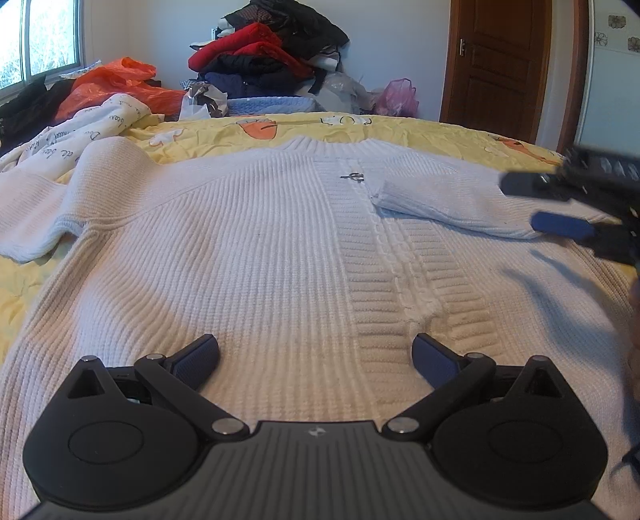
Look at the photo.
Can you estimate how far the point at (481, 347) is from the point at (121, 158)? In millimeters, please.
358 millimeters
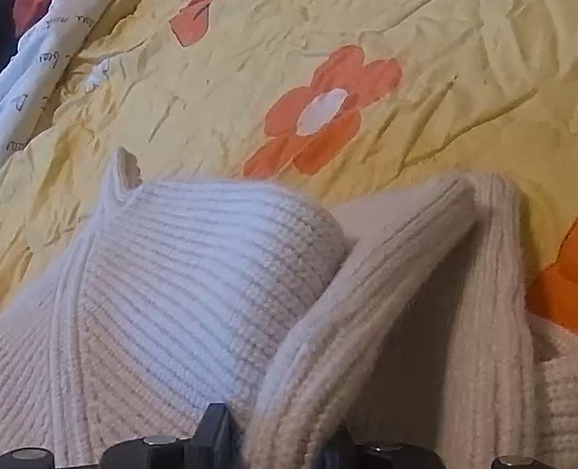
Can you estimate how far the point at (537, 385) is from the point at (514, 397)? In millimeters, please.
9 millimeters
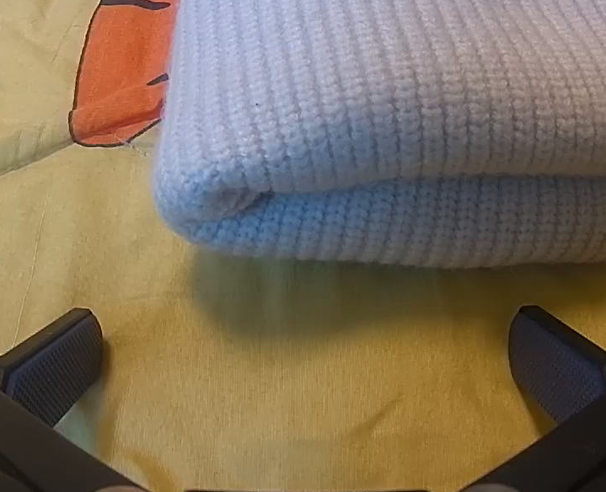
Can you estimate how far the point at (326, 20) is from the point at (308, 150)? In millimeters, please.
31 millimeters
